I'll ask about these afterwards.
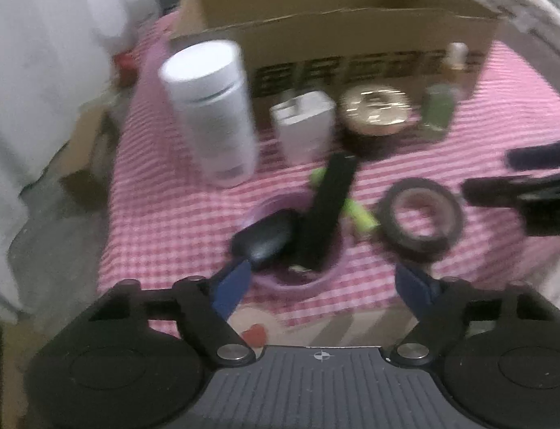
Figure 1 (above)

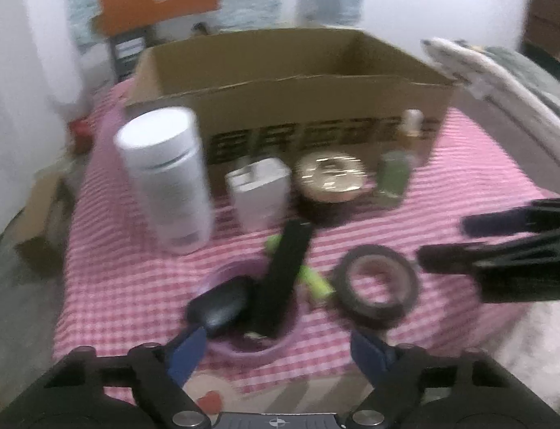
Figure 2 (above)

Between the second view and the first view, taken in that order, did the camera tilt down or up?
down

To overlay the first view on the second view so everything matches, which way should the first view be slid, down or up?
down

